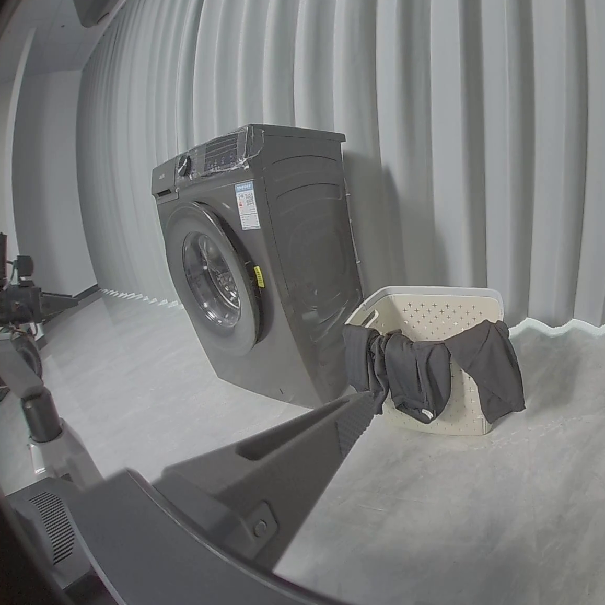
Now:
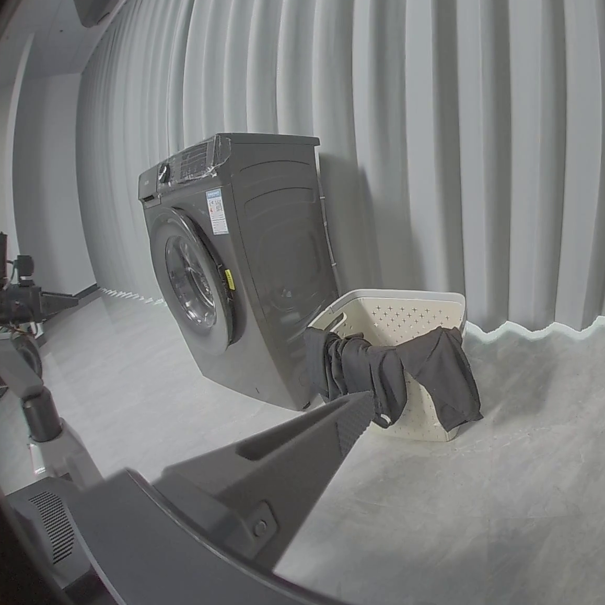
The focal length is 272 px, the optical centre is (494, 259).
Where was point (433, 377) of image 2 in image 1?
[483, 369]
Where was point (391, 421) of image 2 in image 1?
[432, 417]
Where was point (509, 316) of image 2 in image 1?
[529, 313]
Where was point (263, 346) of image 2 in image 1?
[292, 345]
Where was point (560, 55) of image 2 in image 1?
[583, 59]
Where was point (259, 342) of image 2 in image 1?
[288, 340]
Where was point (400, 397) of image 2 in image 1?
[445, 392]
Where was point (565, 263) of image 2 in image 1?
[585, 260]
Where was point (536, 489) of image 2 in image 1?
[574, 476]
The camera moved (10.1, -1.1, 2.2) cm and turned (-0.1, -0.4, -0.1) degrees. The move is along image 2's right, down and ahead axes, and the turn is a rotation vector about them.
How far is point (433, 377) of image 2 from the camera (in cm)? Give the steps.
Same point in image 1: (483, 369)
Lens distortion: too large to triangulate
Depth ≈ 50.0 cm
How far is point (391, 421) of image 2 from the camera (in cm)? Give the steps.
Same point in image 1: (432, 417)
Lens distortion: too large to triangulate
Depth ≈ 54.8 cm
